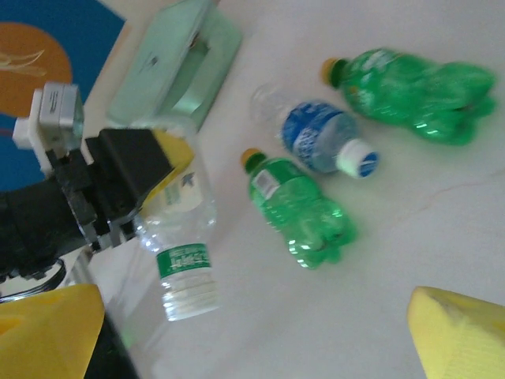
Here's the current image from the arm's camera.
Euclidean distance the blue-label bottle seen at <319, 137> to the green bottle seen at <301, 209> (mm) = 68
the green bottle seen at <301, 209> grasp width (mm) = 57
